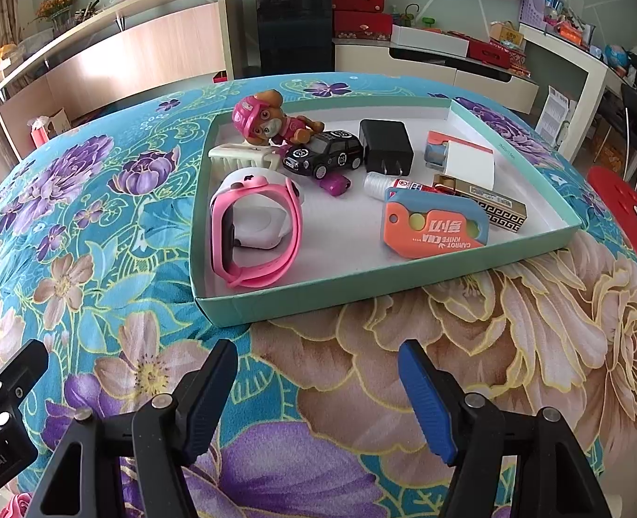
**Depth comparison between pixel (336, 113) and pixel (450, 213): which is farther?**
pixel (336, 113)

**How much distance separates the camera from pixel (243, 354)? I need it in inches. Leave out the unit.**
5.6

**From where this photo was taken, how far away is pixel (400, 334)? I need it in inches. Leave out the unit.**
5.8

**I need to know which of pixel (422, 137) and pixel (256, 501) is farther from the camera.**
pixel (422, 137)

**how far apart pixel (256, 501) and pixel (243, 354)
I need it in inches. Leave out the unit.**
3.0

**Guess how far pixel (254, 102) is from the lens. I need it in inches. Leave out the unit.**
7.4

